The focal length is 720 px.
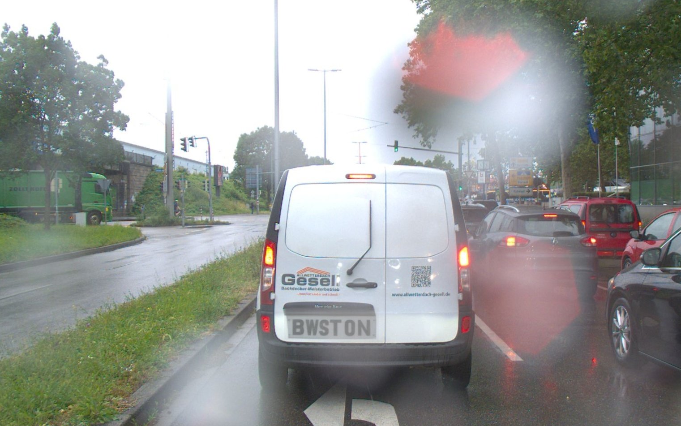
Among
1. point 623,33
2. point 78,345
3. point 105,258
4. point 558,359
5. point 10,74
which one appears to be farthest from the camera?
point 10,74

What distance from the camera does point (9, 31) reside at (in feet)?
103

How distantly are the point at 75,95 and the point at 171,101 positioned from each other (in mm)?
22643

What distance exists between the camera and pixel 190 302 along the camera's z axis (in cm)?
809

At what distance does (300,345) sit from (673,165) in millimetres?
42017

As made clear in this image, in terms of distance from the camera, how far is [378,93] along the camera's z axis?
539 centimetres

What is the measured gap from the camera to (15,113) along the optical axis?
32385mm

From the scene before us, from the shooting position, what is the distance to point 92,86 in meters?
31.6

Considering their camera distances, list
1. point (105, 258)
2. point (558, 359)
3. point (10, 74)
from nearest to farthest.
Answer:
1. point (558, 359)
2. point (105, 258)
3. point (10, 74)

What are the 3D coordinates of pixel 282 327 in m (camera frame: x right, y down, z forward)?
(-0.44, 0.83, 5.54)

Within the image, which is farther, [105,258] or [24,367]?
[105,258]

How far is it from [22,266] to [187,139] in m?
41.1

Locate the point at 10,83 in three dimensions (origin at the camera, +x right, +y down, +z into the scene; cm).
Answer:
(-1371, -515, 3073)

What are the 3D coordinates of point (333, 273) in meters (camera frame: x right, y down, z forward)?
(-0.05, 0.43, 5.50)

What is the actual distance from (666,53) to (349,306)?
14.9 meters

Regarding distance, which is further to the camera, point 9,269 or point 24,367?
point 9,269

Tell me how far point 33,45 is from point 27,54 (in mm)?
1753

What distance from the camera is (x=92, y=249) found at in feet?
87.0

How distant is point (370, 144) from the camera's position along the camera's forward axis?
17.8 feet

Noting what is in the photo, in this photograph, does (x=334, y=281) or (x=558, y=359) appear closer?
(x=334, y=281)

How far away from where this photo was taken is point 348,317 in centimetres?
548

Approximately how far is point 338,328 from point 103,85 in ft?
93.7

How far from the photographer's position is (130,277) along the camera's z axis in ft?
53.0
